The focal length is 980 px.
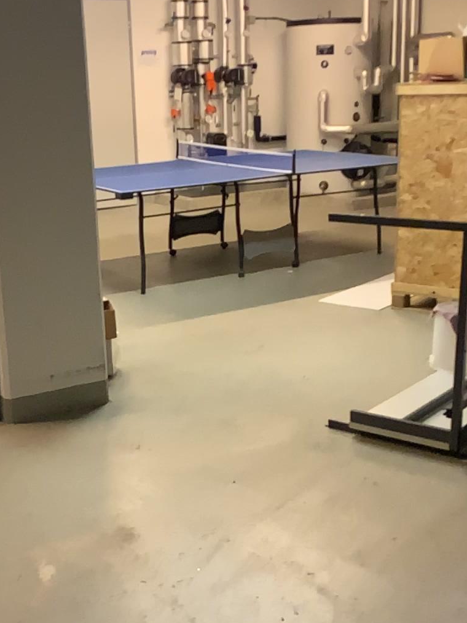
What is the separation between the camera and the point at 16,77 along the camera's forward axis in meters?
4.05

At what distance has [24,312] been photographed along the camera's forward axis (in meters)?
4.28

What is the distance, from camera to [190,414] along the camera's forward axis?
4336 mm

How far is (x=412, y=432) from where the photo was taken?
3.97 metres

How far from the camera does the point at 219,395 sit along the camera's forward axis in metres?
4.55

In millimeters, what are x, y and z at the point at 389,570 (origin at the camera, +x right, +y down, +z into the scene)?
(479, 799, 3016)

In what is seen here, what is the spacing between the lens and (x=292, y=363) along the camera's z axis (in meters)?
4.97

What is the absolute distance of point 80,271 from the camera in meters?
4.39

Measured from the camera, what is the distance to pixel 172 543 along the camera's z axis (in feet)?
10.5

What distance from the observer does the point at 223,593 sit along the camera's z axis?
2898mm
